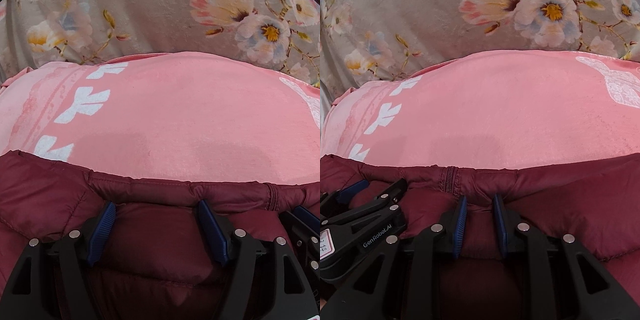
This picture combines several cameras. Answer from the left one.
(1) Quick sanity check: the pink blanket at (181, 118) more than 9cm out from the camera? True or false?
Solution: True
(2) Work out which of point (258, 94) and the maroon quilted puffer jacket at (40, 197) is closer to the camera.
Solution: maroon quilted puffer jacket at (40, 197)
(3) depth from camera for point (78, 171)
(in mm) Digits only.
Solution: 121
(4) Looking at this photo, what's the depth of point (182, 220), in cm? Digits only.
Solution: 9.9
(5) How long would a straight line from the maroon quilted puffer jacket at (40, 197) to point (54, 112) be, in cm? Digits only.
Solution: 23.4
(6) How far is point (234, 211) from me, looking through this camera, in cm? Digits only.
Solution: 10.1
